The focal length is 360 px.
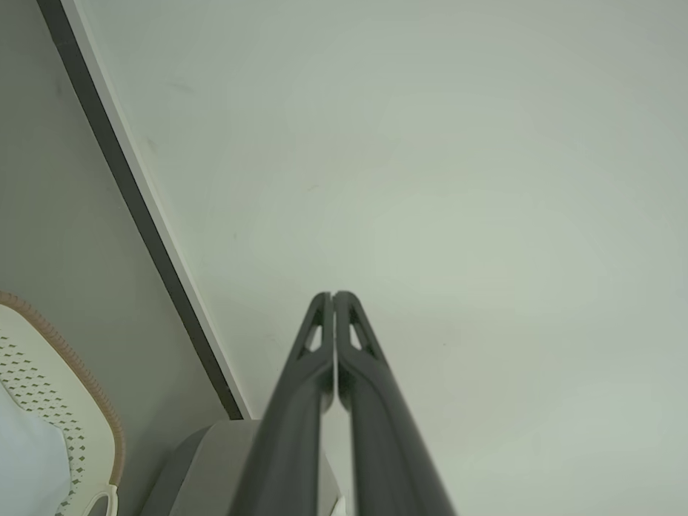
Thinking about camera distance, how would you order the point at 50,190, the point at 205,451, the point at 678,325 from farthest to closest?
the point at 678,325, the point at 205,451, the point at 50,190

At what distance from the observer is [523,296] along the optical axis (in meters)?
0.750

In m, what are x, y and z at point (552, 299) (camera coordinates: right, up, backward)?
(0.427, -0.085, -0.749)

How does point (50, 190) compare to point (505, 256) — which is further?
point (505, 256)

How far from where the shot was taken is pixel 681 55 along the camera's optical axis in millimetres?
544

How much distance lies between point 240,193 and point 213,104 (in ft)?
0.517

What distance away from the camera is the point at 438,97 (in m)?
0.592

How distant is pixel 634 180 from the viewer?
2.075 ft

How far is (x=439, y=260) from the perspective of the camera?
72.3cm

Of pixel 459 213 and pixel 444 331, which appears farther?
pixel 444 331

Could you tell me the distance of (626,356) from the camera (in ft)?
2.630

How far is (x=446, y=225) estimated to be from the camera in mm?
689

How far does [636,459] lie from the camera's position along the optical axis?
0.961 meters

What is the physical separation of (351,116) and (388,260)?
280 mm

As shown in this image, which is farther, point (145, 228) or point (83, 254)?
point (145, 228)

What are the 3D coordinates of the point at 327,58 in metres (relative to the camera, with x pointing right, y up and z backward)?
(-0.026, 0.312, -0.572)

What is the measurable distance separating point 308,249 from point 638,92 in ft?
1.976

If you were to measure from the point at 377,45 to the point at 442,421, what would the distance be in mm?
866

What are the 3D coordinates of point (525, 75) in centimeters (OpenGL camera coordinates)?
(27.9, 28.1, -57.1)

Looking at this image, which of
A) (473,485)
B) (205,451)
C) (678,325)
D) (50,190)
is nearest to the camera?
(50,190)

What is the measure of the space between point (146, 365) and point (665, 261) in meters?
1.028

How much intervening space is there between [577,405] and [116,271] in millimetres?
1078

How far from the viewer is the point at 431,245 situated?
0.709 metres
